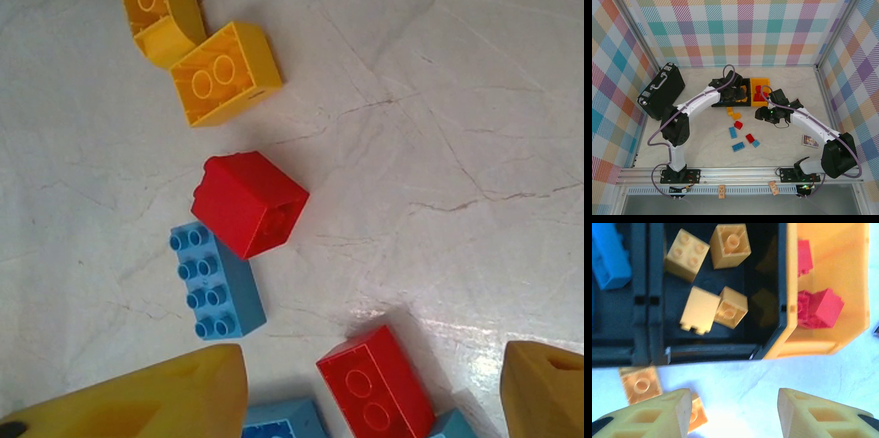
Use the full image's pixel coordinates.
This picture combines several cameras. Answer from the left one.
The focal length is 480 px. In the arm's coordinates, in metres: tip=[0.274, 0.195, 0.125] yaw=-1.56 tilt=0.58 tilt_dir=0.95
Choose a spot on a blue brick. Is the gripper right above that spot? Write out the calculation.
Blue brick: at (217, 280)
Spot straight below the gripper: (504, 242)
Error right in the picture: about -0.141 m
Error up in the picture: about -0.032 m
Picture right, in the arm's axes = (cos(yaw), sin(yaw)) = (cos(-1.56), sin(-1.56)) = (0.011, -1.000)
Picture up, in the arm's axes = (-sin(yaw), cos(yaw)) = (1.000, 0.011)
Move = error right * picture right + error up * picture up = -0.141 * (0.011, -1.000) + (-0.032) * (1.000, 0.011) = (-0.034, 0.141) m
New position = tip + move = (0.274, 0.195) + (-0.034, 0.141) = (0.240, 0.336) m
Distance to move = sqrt((-0.034)^2 + 0.141^2) = 0.145 m
Lined up (within 0.02 m)? 0.145 >= 0.02, so no
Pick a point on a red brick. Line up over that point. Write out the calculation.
Red brick: at (254, 202)
Spot straight below the gripper: (504, 242)
Error right in the picture: about -0.101 m
Error up in the picture: about 0.014 m
Picture right, in the arm's axes = (cos(yaw), sin(yaw)) = (cos(-1.56), sin(-1.56)) = (0.011, -1.000)
Picture up, in the arm's axes = (-sin(yaw), cos(yaw)) = (1.000, 0.011)
Move = error right * picture right + error up * picture up = -0.101 * (0.011, -1.000) + 0.014 * (1.000, 0.011) = (0.013, 0.101) m
New position = tip + move = (0.274, 0.195) + (0.013, 0.101) = (0.287, 0.296) m
Distance to move = sqrt(0.013^2 + 0.101^2) = 0.102 m
Lined up to begin with (within 0.02 m)? 0.102 >= 0.02, so no
